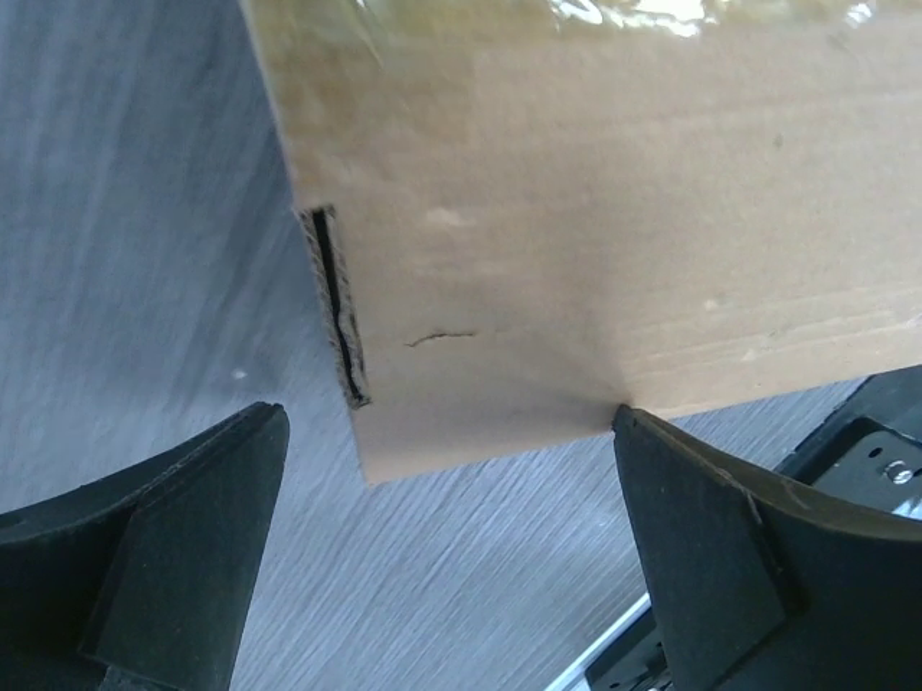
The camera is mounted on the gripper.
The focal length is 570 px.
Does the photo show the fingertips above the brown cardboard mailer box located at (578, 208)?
No.
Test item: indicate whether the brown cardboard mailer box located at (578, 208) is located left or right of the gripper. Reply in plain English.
Aligning the TCP with the brown cardboard mailer box located at (578, 208) requires a shift to the right.
